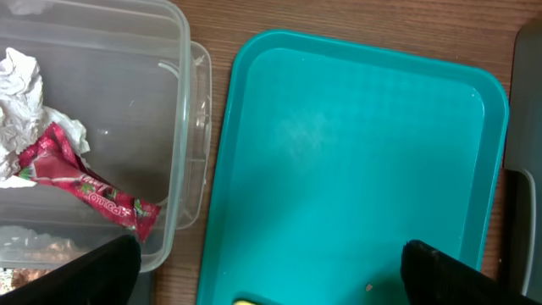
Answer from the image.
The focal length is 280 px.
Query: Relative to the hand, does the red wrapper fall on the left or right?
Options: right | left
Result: left
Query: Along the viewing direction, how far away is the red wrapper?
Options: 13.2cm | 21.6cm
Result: 21.6cm
